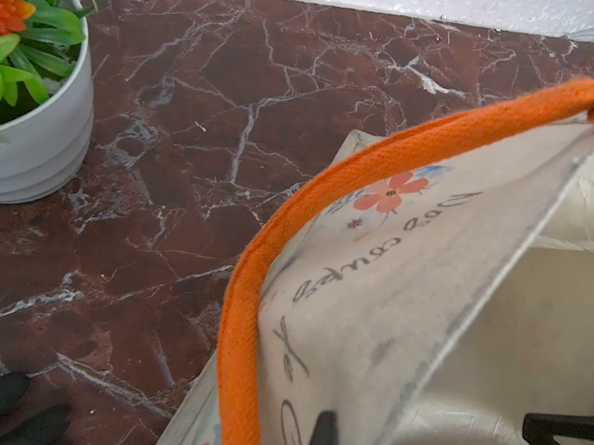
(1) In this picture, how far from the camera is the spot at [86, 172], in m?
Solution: Approx. 0.328m
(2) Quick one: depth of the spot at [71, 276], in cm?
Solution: Approx. 30.2cm
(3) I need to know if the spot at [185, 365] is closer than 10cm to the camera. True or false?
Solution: False
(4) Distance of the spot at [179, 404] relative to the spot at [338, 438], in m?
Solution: Approx. 0.238m
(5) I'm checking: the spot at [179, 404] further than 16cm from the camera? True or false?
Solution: True
